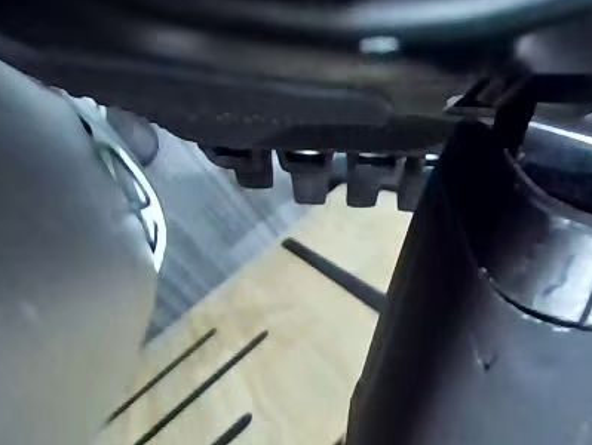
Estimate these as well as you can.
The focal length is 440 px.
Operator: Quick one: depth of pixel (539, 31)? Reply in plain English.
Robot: From the viewpoint of this photo, pixel (539, 31) is 4.1 centimetres away.
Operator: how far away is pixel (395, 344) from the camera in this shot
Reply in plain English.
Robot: From the viewpoint of this photo, pixel (395, 344) is 6.0 centimetres away.
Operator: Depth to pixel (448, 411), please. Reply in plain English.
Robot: The depth of pixel (448, 411) is 5.1 centimetres.
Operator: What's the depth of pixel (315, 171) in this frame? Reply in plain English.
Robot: From the viewpoint of this photo, pixel (315, 171) is 13.8 centimetres away.
